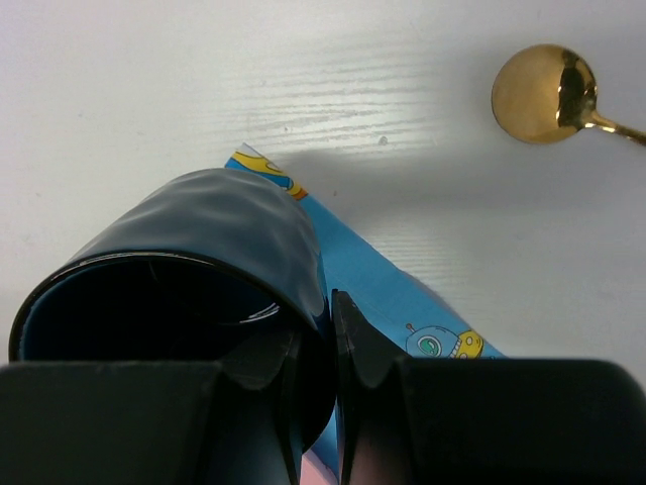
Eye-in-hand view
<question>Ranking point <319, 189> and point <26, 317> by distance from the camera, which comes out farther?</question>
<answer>point <319, 189></answer>
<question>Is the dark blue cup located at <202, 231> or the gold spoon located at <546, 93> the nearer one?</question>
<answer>dark blue cup</answer>
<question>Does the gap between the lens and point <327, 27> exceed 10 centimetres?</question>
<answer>Yes</answer>
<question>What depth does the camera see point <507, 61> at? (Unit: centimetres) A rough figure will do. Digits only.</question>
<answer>18</answer>
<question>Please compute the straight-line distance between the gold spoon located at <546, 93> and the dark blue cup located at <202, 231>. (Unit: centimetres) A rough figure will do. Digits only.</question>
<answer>16</answer>
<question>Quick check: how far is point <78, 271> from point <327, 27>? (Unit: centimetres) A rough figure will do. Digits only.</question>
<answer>17</answer>
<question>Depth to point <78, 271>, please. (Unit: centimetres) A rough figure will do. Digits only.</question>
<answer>9</answer>
